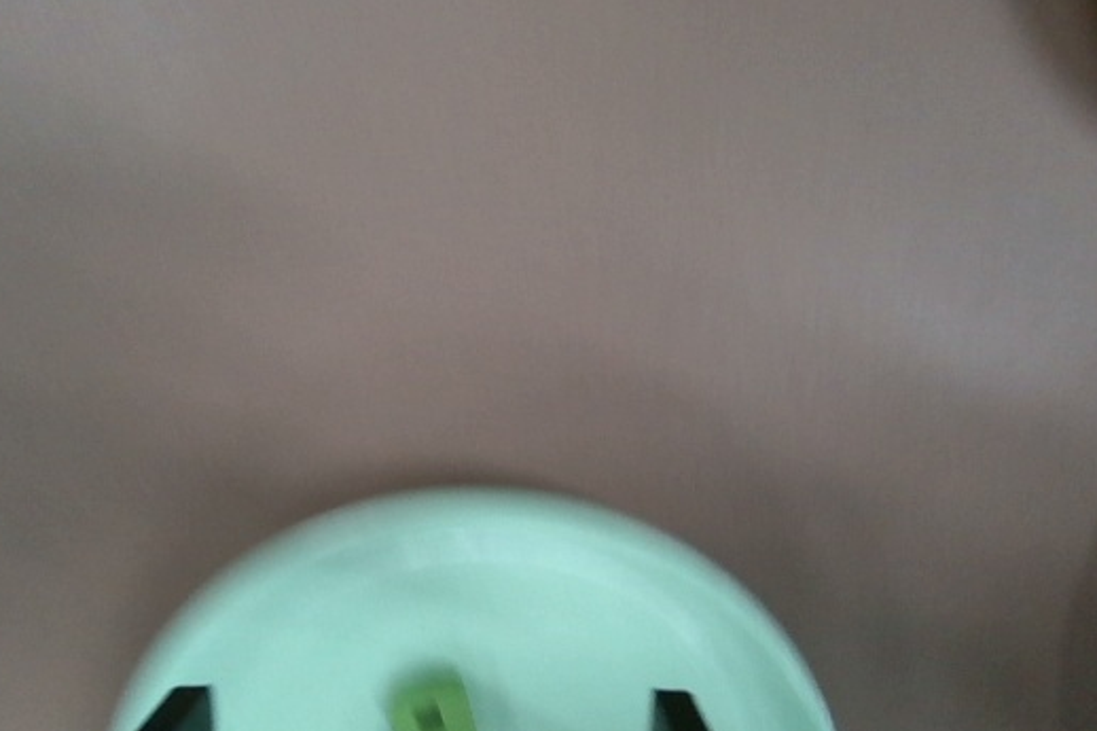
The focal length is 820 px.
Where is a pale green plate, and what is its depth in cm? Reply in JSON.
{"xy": [564, 609], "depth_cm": 22.5}
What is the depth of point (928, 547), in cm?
23.0
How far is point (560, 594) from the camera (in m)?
0.223
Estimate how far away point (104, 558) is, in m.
0.228
